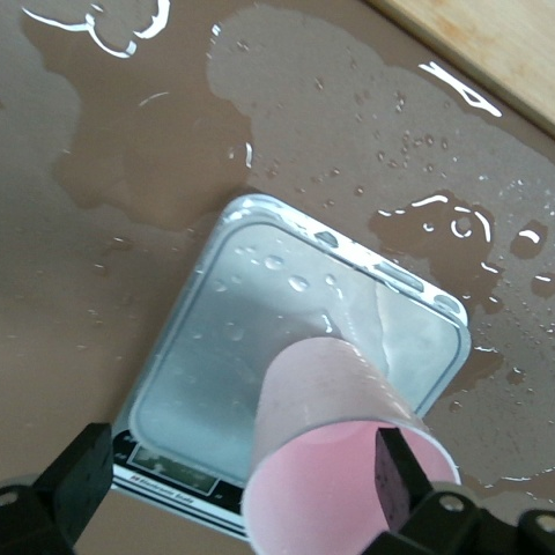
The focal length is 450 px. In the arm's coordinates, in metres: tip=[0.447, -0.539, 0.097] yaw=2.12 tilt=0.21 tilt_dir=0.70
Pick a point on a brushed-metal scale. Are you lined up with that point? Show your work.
Brushed-metal scale: at (245, 346)
Where the gripper would land: (244, 451)
Offset right in the picture ≈ -0.001 m
Offset up in the picture ≈ 0.010 m
Picture right, in the arm's axes = (cos(yaw), sin(yaw)) = (cos(2.12), sin(2.12)) = (-0.522, 0.853)
Picture up, in the arm's axes = (-sin(yaw), cos(yaw)) = (-0.853, -0.522)
Move = offset right × picture right + offset up × picture up = -0.001 × (-0.522, 0.853) + 0.010 × (-0.853, -0.522) = (-0.008, -0.006) m
New position = tip + move = (0.447, -0.539) + (-0.008, -0.006) = (0.439, -0.545) m
Length of the move = √((-0.008)² + (-0.006)²) = 0.010 m
Lined up (within 0.02 m)? 0.010 < 0.02, so yes
